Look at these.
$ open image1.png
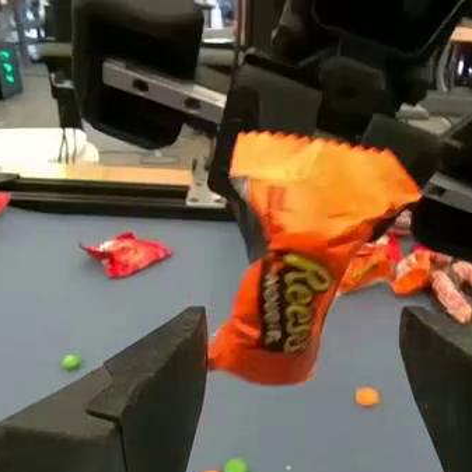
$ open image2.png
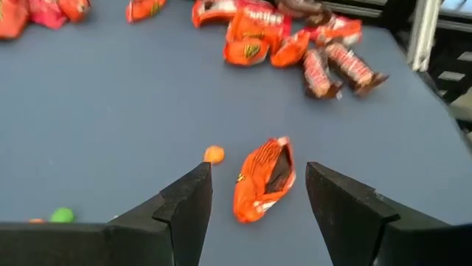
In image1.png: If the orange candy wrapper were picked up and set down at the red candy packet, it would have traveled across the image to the left.
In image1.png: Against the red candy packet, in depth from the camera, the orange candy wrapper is closer.
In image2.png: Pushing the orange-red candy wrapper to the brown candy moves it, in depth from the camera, farther
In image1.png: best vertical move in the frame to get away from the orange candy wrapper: down
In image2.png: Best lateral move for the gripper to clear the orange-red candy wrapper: left.
